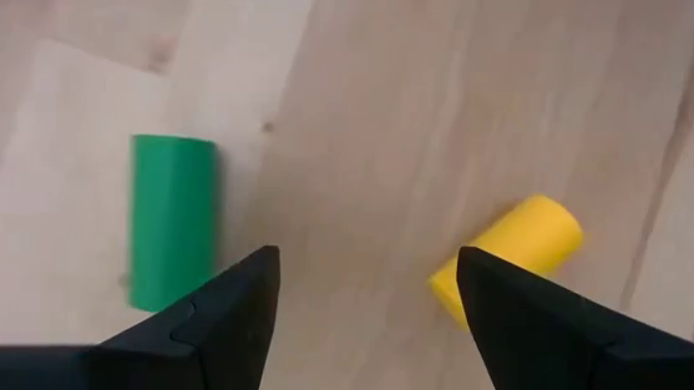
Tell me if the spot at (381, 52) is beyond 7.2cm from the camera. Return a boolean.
True
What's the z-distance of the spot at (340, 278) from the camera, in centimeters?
17cm
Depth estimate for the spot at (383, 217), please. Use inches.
7in
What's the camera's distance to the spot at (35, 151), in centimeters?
15cm
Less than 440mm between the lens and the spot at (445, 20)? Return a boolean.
True
